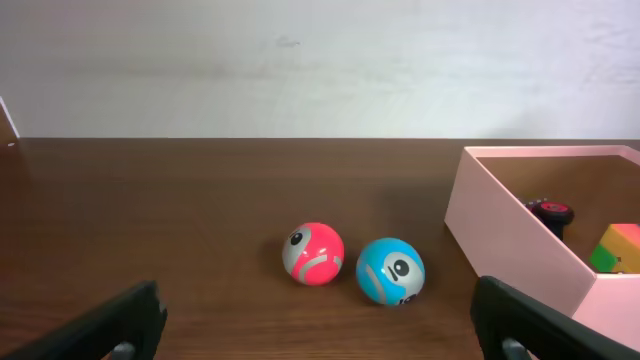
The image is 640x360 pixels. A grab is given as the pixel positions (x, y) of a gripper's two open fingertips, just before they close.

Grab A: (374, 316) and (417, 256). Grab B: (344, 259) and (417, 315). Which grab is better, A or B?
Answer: A

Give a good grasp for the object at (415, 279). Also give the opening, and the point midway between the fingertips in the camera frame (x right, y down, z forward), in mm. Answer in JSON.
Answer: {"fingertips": [[352, 254], [436, 299]], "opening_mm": 84, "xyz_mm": [63, 85, 291]}

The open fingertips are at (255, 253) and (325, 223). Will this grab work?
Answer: No

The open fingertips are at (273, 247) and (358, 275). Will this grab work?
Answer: No

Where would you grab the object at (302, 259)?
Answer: [[273, 278], [348, 243]]

